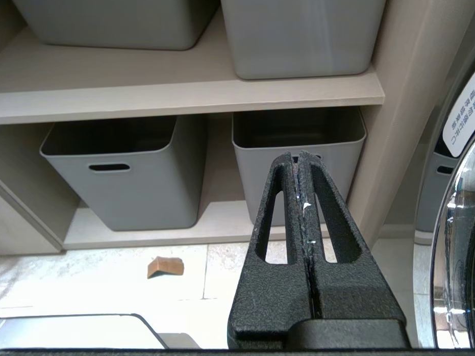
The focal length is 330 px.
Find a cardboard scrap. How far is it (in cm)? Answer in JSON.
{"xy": [164, 265], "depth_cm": 81.4}
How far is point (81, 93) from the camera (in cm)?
55.6
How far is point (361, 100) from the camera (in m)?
0.52
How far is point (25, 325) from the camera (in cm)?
49.8
